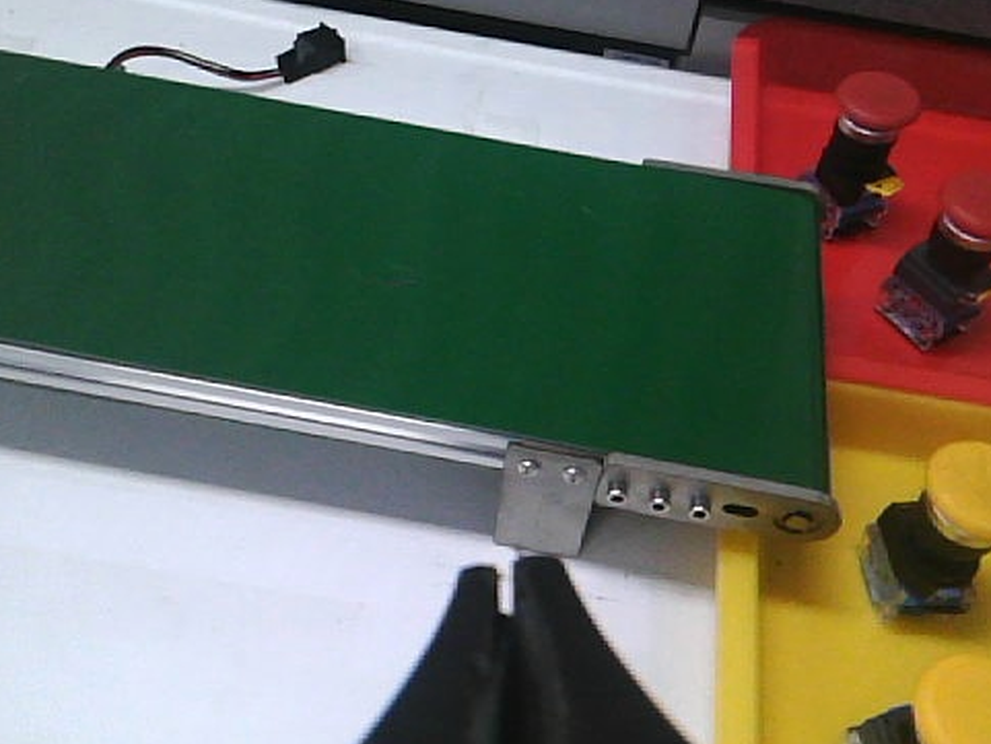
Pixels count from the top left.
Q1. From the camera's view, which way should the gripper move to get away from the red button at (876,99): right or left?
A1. Left

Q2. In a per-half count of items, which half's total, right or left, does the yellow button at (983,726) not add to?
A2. Left

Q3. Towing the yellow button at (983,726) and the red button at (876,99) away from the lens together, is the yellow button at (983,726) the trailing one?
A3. Yes

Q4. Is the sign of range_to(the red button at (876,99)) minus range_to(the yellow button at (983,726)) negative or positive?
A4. Positive

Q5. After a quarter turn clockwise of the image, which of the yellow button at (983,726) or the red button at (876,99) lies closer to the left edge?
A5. The yellow button

